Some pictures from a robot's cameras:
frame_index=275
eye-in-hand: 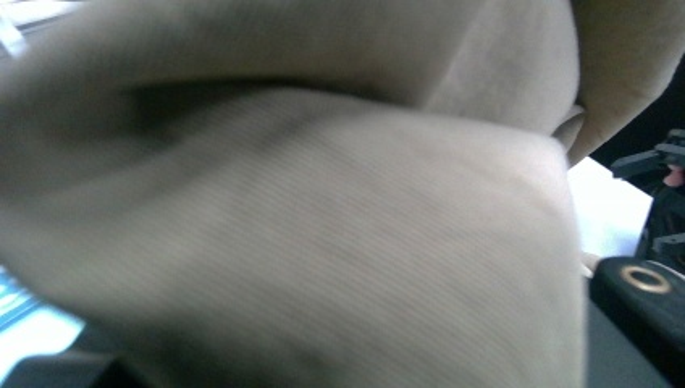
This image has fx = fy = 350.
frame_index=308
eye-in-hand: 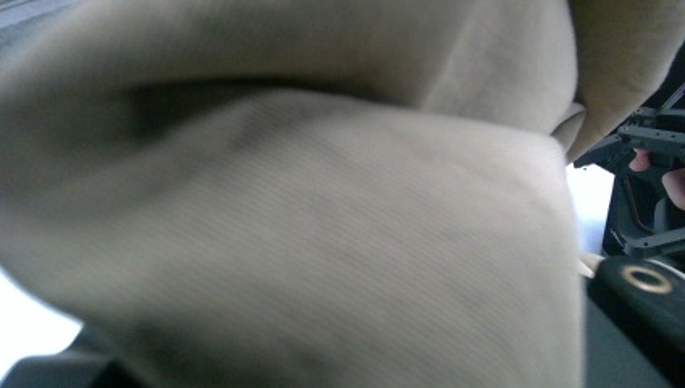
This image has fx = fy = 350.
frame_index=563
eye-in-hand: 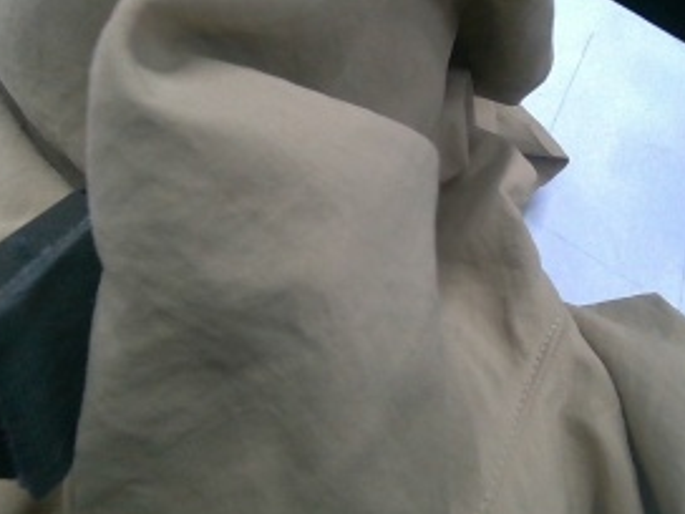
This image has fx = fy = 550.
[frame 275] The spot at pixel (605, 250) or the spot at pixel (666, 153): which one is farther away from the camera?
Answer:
It would be the spot at pixel (605, 250).
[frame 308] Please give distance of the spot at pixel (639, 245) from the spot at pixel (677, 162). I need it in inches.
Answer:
I'd say 4.0 inches.
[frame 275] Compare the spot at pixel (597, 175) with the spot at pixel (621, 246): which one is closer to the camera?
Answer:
the spot at pixel (621, 246)
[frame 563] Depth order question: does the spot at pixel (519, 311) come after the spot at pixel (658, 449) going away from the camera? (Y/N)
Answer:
Y
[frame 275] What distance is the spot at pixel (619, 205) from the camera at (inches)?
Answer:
Roughly 19.1 inches from the viewpoint.
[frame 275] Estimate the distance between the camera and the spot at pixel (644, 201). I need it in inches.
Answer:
19.6 inches, roughly.
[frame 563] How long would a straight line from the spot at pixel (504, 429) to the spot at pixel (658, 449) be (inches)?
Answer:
It comes to 1.3 inches.
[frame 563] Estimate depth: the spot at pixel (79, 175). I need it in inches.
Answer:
Looks like 5.7 inches.
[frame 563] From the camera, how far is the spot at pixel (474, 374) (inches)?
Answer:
Approximately 4.7 inches.
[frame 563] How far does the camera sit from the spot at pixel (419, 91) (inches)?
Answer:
The depth is 4.2 inches.
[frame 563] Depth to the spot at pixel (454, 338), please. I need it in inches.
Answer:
The depth is 5.0 inches.
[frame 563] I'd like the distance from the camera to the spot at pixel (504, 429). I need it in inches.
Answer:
About 4.3 inches from the camera.
